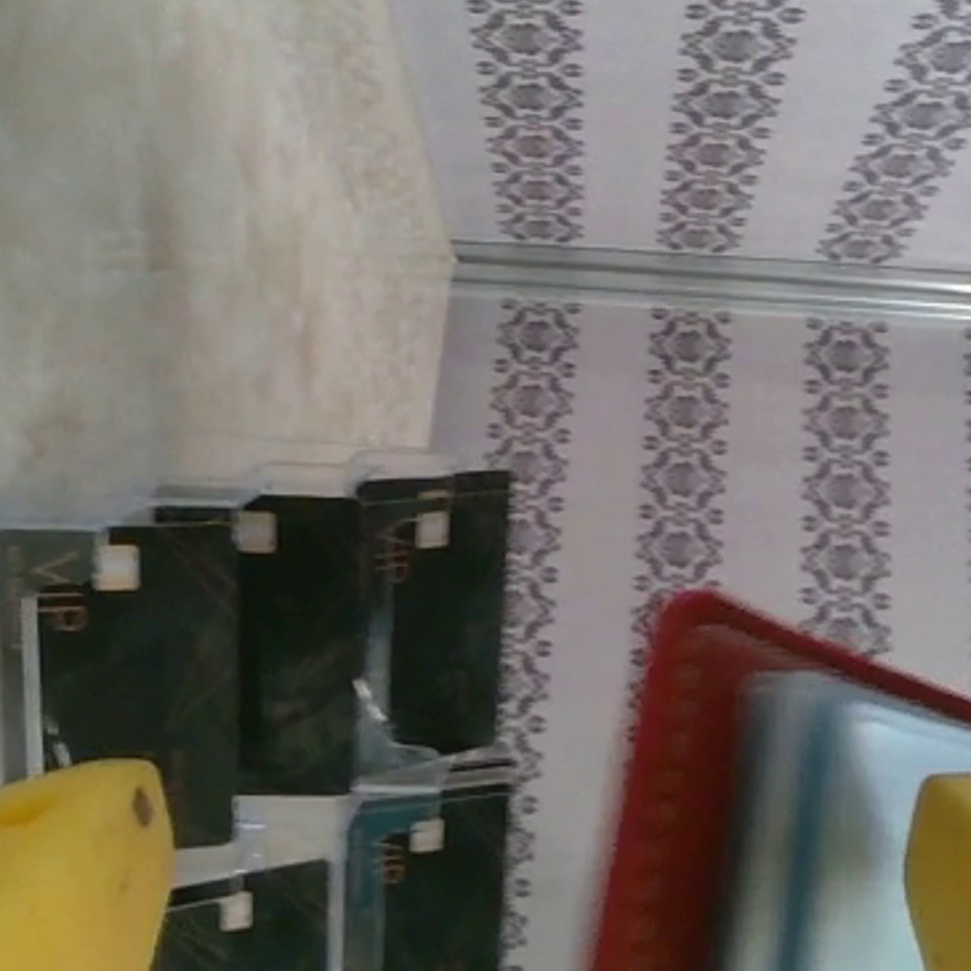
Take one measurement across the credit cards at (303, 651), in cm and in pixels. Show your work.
Actual size ≈ 8.2 cm
Opposite edges: (300, 498), (306, 793)
Size in pixels = sqrt((306 - 300)^2 + (793 - 498)^2) = 295 px
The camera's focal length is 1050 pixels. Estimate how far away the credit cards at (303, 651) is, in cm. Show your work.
Depth = focal length * actual size / size in pixels = 1050 * 8.2 / 295 = 29.2 cm
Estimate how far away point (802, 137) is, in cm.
74.1
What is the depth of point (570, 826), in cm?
78.8
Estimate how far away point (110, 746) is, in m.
0.252
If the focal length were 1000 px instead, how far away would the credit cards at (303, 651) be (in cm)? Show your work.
Depth = focal length * actual size / size in pixels = 1000 * 8.2 / 295 = 27.8 cm
